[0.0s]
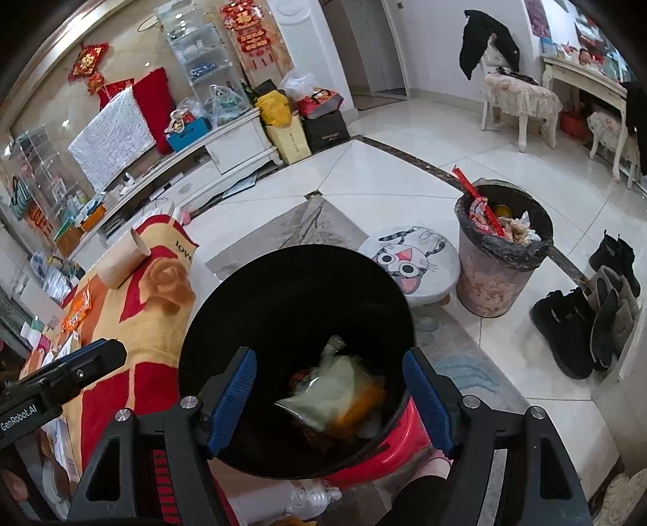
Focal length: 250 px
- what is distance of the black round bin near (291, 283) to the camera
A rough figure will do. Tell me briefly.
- 26 centimeters.
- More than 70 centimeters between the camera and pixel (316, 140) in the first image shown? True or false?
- true
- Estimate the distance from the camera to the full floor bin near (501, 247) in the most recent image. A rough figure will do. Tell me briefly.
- It's roughly 39 centimeters from the lens.
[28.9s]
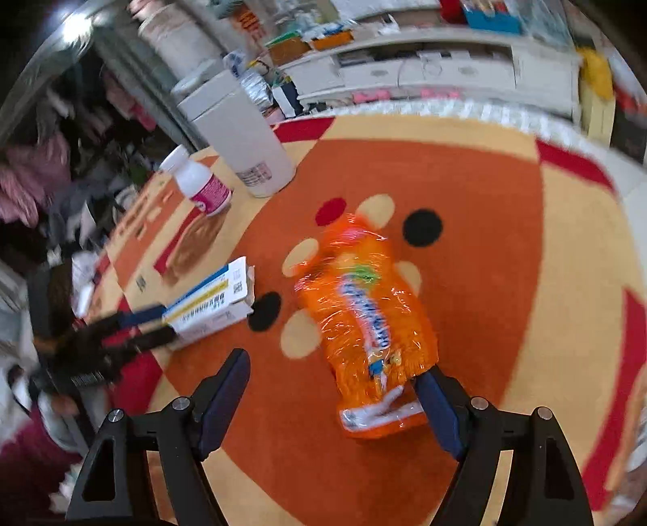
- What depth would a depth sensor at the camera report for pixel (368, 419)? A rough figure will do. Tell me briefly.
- 10 centimeters from the camera.
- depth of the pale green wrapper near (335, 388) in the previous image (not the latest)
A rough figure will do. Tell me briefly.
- Estimated at 28 centimeters.
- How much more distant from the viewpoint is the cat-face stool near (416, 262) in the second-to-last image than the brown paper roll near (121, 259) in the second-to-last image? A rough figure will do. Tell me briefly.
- 31 centimeters farther.
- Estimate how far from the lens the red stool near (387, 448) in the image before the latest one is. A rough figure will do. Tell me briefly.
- About 31 centimeters.
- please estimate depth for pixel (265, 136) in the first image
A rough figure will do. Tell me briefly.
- It's about 148 centimeters away.
